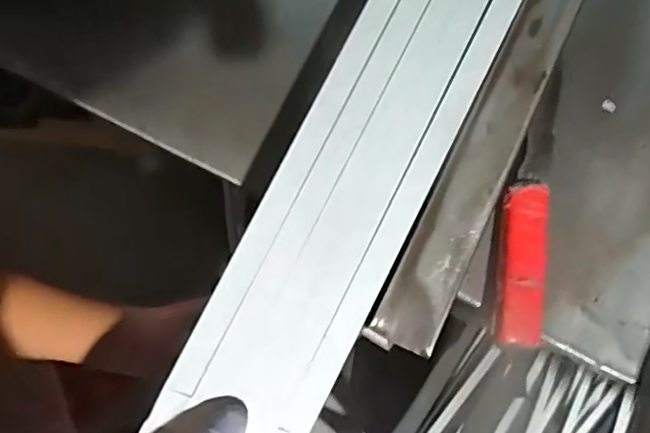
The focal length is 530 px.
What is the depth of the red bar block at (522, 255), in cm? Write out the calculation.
Edge pixels: (527, 183), (519, 347)
Physical span ≈ 11.8 cm
Span in the image = √((527 - 519)² + (347 - 183)²) = 164 px
Distance from the camera = focal length · physical span / span in the image = 530 · 11.8 / 164 = 38.1 cm
